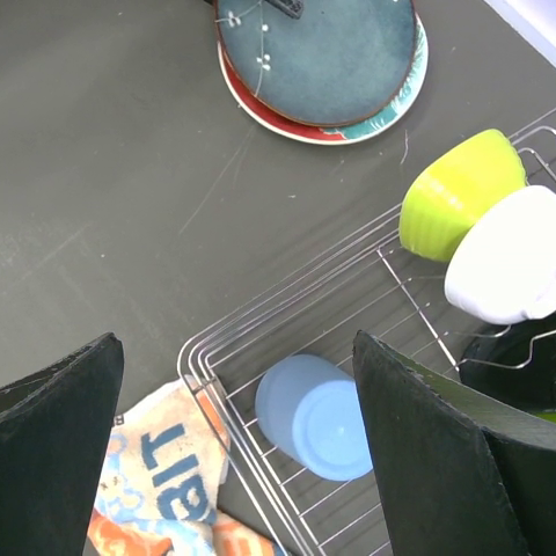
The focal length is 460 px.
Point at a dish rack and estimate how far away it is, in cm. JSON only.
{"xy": [366, 284], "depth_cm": 45.1}
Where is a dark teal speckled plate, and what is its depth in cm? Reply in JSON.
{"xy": [330, 66], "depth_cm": 44.5}
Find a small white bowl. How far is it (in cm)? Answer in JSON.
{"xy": [520, 263], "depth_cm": 30.8}
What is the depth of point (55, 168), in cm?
45.6
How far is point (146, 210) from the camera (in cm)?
45.3
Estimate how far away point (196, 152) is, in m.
0.465
